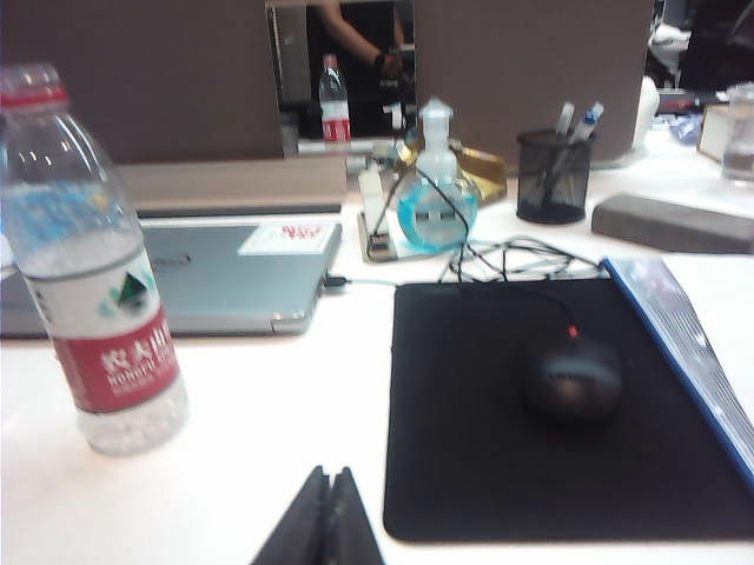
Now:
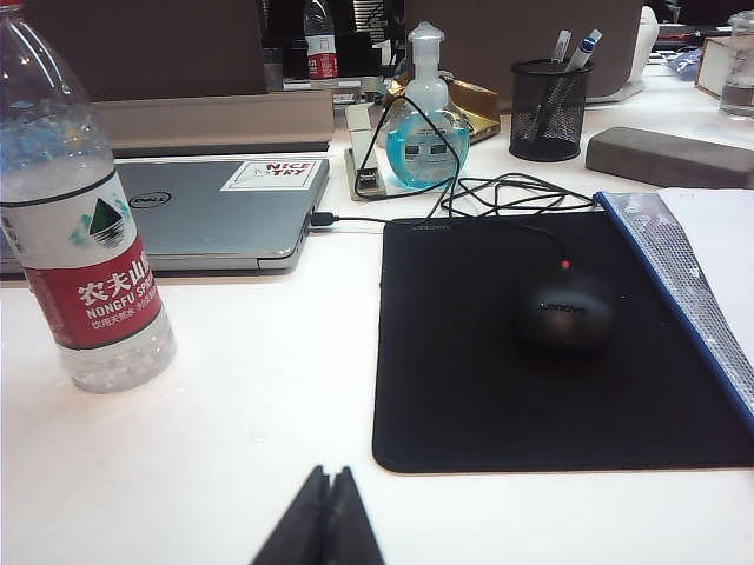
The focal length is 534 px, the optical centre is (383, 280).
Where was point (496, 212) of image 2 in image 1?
[505, 277]
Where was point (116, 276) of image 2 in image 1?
[138, 344]
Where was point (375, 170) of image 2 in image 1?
[386, 234]
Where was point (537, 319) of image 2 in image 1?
[546, 389]
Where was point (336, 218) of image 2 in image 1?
[348, 281]
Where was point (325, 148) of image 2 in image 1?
[338, 210]
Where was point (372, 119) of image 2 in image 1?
[384, 184]
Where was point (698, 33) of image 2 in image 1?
[697, 102]
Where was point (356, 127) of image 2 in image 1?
[368, 191]
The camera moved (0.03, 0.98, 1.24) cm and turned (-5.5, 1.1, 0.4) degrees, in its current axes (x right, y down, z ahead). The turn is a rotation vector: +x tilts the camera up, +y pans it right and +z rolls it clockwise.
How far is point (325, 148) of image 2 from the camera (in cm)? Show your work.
Match in image 1: (338, 210)
Lens distortion: small
Corrected for the turn = (338, 210) rotated by (5.5, -1.1, -0.4) degrees = (326, 157)
Shift in y = 157 − 148 = 9 px, too small to triangulate
Estimated depth ≈ 71.3 cm
